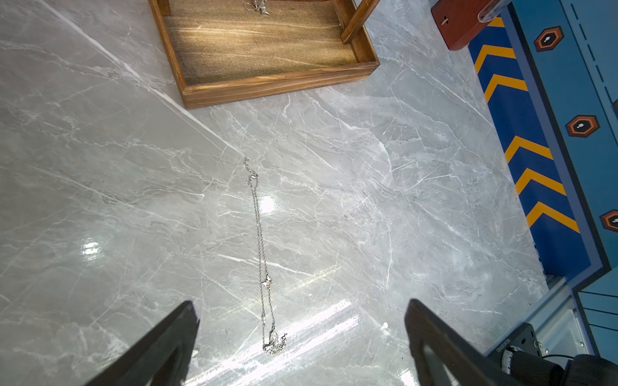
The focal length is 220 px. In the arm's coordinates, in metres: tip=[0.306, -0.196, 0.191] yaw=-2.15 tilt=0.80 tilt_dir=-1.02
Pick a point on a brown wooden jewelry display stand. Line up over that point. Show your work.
Brown wooden jewelry display stand: at (239, 54)
Going straight down, the gripper lands at: (243, 271)
Gap right in the image: about -0.022 m
Gap up in the image: about 0.268 m
Image right, in the arm's axes = (cos(yaw), sin(yaw)) = (cos(-2.15), sin(-2.15)) = (-0.547, -0.837)
Image up, in the arm's axes = (-sin(yaw), cos(yaw)) = (0.837, -0.547)
Move = gap right * image right + gap up * image up = -0.022 * (-0.547, -0.837) + 0.268 * (0.837, -0.547) = (0.236, -0.128) m
New position = tip + move = (0.306, -0.196) + (0.236, -0.128) = (0.542, -0.324) m
Distance to move = sqrt(0.236^2 + (-0.128)^2) = 0.268 m
Lined up before the move (within 0.02 m)? 0.268 >= 0.02, so no
